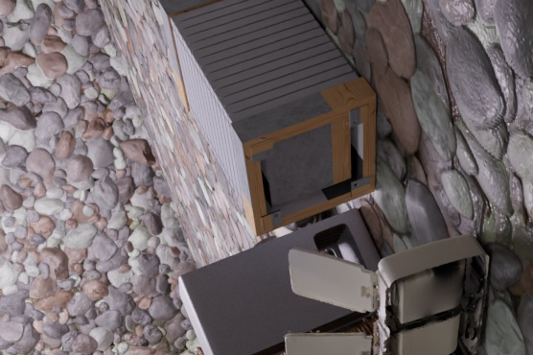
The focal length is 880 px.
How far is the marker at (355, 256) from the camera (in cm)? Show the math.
Edge pixels: (341, 213), (363, 312)
Real size across the line of sight ≈ 13.6 cm
Size in the image = √((363 − 341)² + (312 − 213)²) = 101 px
Distance = focal length × real size / size in the image = 880 × 13.6 / 101 = 118.5 cm
